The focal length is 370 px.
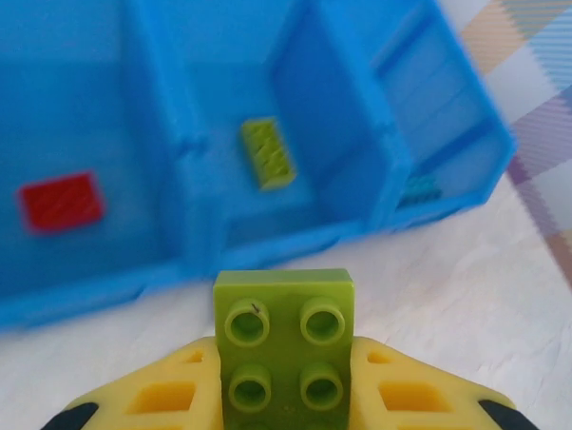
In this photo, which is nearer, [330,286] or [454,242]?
[330,286]

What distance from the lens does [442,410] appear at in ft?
0.209

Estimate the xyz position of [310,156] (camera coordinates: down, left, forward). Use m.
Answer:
(-0.057, -0.024, 0.368)

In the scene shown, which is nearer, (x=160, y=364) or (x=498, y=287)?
(x=160, y=364)

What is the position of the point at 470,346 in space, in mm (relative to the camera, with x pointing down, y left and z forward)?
(137, -192, 384)

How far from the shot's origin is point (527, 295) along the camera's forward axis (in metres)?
0.447

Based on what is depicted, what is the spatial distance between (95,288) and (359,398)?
0.200m

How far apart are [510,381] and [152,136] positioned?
422 millimetres

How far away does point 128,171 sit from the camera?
30.8 cm

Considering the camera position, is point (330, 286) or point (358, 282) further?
point (358, 282)

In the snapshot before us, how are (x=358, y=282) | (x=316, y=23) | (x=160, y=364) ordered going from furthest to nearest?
(x=358, y=282)
(x=316, y=23)
(x=160, y=364)

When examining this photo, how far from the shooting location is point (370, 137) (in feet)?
0.959

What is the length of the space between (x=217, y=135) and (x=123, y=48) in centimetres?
10.5

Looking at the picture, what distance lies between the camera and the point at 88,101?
1.044 feet

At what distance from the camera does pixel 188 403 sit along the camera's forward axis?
7.0cm

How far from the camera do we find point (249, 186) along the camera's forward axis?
1.145ft

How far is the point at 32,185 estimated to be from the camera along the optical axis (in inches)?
10.02

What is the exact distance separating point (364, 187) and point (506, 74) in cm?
42.1

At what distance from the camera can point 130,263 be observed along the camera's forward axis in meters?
0.283

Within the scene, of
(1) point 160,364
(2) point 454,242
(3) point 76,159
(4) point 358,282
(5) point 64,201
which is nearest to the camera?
(1) point 160,364

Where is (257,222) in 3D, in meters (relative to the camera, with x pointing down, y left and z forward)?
(0.007, 0.025, 0.339)

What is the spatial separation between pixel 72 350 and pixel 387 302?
0.886ft

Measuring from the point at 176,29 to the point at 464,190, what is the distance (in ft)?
1.072
